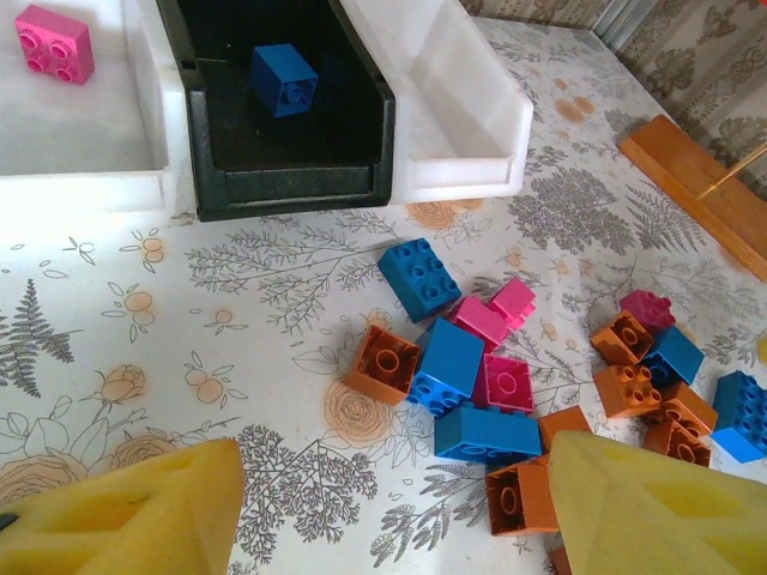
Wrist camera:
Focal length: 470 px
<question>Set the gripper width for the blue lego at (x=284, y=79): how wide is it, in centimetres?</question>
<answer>The estimated width of the blue lego at (x=284, y=79) is 5.2 cm.</answer>
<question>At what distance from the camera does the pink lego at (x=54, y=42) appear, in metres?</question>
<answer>From where the picture was taken, the pink lego at (x=54, y=42) is about 0.272 m away.</answer>
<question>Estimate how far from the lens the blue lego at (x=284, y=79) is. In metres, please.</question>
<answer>The camera is separated from the blue lego at (x=284, y=79) by 0.325 m.</answer>
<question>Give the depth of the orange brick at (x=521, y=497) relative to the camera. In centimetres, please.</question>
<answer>The camera is separated from the orange brick at (x=521, y=497) by 22.9 cm.</answer>
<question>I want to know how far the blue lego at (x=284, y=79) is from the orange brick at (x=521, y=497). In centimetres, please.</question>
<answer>The estimated distance from the orange brick at (x=521, y=497) to the blue lego at (x=284, y=79) is 30.1 cm.</answer>
